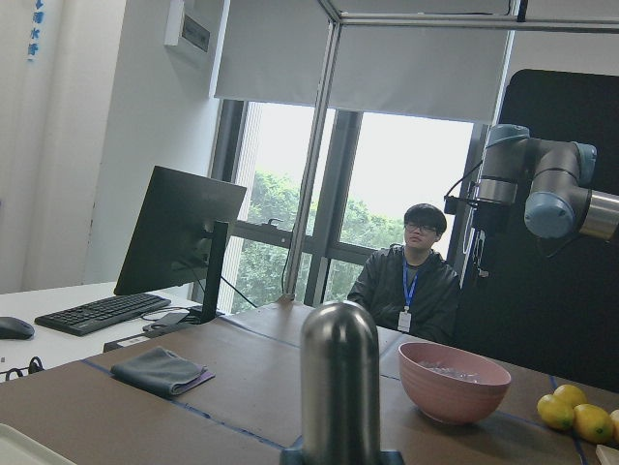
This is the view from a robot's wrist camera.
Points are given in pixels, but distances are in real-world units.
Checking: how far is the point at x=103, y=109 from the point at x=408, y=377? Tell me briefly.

approx 6.6 ft

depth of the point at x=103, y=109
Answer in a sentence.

Its depth is about 7.1 ft.

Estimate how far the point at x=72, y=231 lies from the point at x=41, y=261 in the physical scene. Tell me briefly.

Looks like 0.9 ft.

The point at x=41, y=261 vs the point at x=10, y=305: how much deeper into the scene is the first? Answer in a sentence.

The point at x=41, y=261 sits 3.5 ft further back.

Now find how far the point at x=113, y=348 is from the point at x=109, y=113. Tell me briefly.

~5.3 ft

